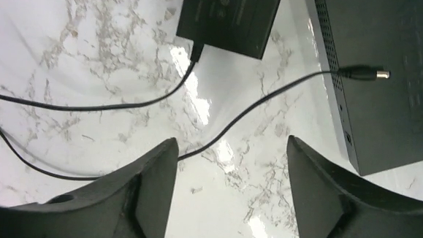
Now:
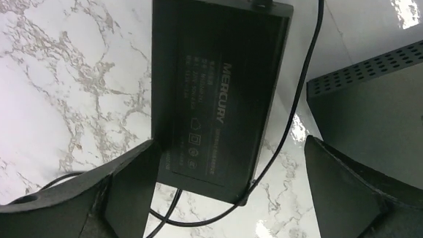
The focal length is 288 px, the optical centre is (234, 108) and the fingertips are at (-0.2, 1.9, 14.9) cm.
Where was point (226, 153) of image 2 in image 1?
[252, 5]
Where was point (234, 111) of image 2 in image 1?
out of view
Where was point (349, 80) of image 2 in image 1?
out of view
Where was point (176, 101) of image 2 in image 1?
out of view
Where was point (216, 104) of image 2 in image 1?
out of view
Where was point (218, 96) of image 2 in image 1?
out of view
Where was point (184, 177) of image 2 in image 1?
[210, 31]
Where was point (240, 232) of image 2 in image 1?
[230, 132]
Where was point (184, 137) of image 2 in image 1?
out of view
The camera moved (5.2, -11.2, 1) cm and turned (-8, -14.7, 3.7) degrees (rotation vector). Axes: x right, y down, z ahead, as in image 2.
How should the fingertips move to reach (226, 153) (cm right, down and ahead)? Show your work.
In image 1: (252, 5)
Lens distortion: small
With the camera's turn undone = (252, 5) rotated by (8, 14.7, -3.7) degrees = (324, -54)
Parallax in y = -54 − 153 = -207 px
Pixels from centre = -54 − 108 = -162 px
Depth = (focal length × move down − pixels from centre × move ahead) ÷ parallax = (288 × (-11.2) − (-162) × 1) ÷ (-207) = (-3225.6 − (-162)) ÷ (-207) = -3063.6 ÷ (-207) = 14.8 cm
Right of the camera = (x − centre x) × depth ÷ focal length = (226 − 234) × 14.8 ÷ 288 = -0.4 cm
Down from the camera = (y − centre y) × depth ÷ focal length = (153 − 108) × 14.8 ÷ 288 = 2.3 cm
Offset = (right, down, depth) − fingertips = (-0.4, 2.3, 14.8) − (-0.2, 1.9, 14.9) = (-0.2, 0.4, -0.1) cm
Between the fingers? yes
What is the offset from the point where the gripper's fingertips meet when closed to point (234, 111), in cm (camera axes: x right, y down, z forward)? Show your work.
In image 1: out of view, so can't triangulate
Estimated depth ≈ 13.2 cm
Right of the camera = (x − centre x) × depth ÷ focal length = (234 − 234) × 13.2 ÷ 288 = 0.0 cm
Down from the camera = (y − centre y) × depth ÷ focal length = (111 − 108) × 13.2 ÷ 288 = 0.1 cm
Offset = (right, down, depth) − fingertips = (0.0, 0.1, 13.2) − (-0.2, 1.9, 14.9) = (0.2, -1.8, -1.7) cm
Between the fingers? no
